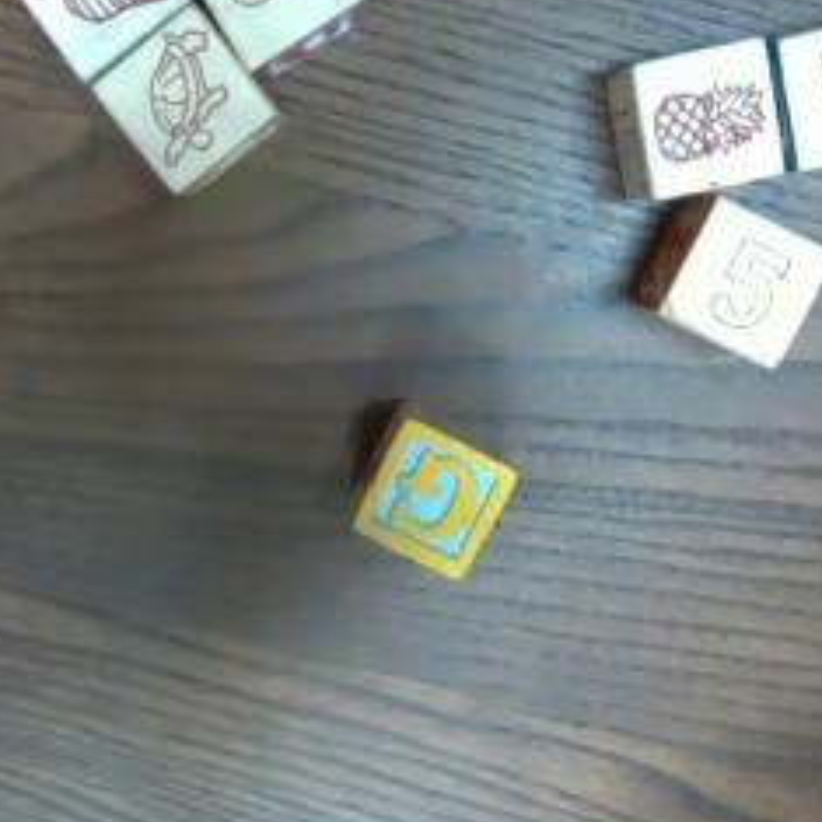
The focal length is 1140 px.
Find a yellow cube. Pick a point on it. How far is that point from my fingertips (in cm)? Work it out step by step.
Where the fingertips would meet: pixel (329, 816), depth ~ 9.5 cm
Yellow cube: pixel (442, 484), depth ~ 26.5 cm
Forward = object depth - fingertip depth = 26.5 - 9.5 = 17.0 cm
Right of the fingertips ~ 2.5 cm
Down from the fingertips ~ -1.7 cm
Straight-line distance = sqrt(forward**2 + right**2 + down**2) = sqrt(17.0**2 + 2.5**2 + (-1.7)**2) = 17.3 cm
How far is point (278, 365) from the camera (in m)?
0.292
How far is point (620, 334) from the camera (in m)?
0.288
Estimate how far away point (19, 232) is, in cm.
28.8
